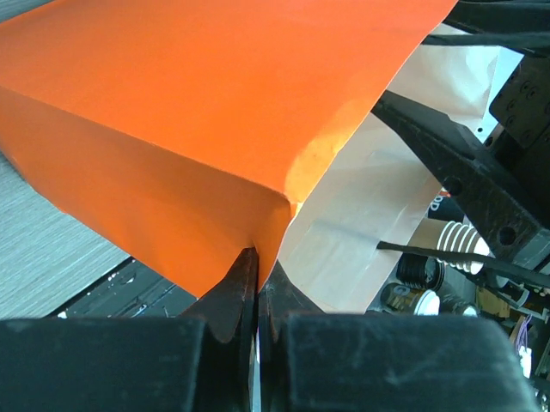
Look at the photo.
distance from camera to pixel (39, 259) = 31.6 cm
pixel (157, 199) z distance from camera = 15.1 cm
lens-to-pixel (326, 40) distance = 14.4 cm
pixel (71, 178) depth value = 19.9 cm
